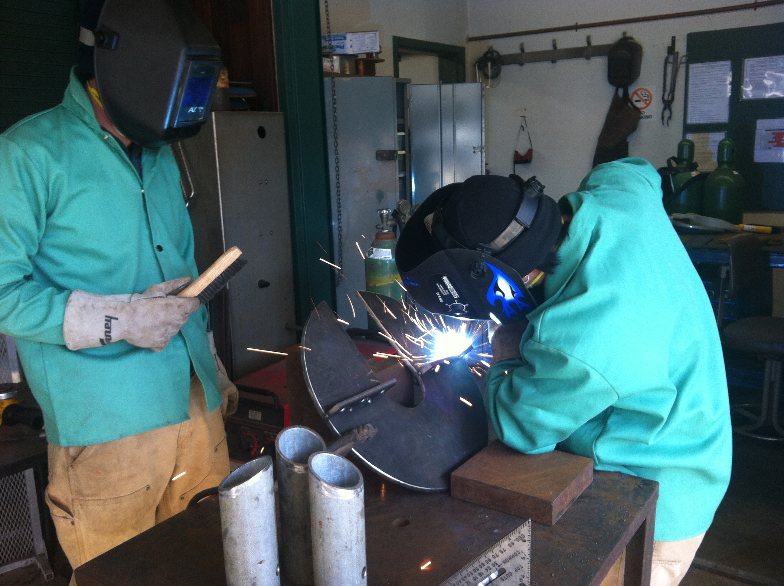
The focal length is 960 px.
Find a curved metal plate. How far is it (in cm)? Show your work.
Pixel: (397, 425)
Edge pixels: (302, 344), (468, 458)
Apparent size = √((468 − 302)² + (458 − 344)²) = 201 px
Actual size ≈ 40.1 cm
Distance from the camera = focal length × actual size ÷ apparent size = 960 × 40.1 ÷ 201 = 191.5 cm
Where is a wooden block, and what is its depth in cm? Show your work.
Pixel: (524, 482)
Edge pixels: (452, 479), (589, 483)
Apparent size = √((589 − 452)² + (483 − 479)²) = 137 px
Actual size ≈ 25.8 cm
Distance from the camera = focal length × actual size ÷ apparent size = 960 × 25.8 ÷ 137 = 180.8 cm
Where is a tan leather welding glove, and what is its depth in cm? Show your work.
Pixel: (127, 316)
Edge pixels: (63, 325), (197, 307)
Apparent size = √((197 − 63)² + (325 − 307)²) = 135 px
Actual size ≈ 29.0 cm
Distance from the camera = focal length × actual size ÷ apparent size = 960 × 29.0 ÷ 135 = 206.2 cm
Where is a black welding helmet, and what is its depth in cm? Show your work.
Pixel: (478, 247)
Edge pixels: (409, 292), (550, 198)
Apparent size = √((550 − 409)² + (292 − 198)²) = 169 px
Actual size ≈ 31.5 cm
Distance from the camera = focal length × actual size ÷ apparent size = 960 × 31.5 ÷ 169 = 178.9 cm
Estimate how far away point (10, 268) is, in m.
1.959
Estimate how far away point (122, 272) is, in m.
2.153
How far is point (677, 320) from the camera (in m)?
1.784
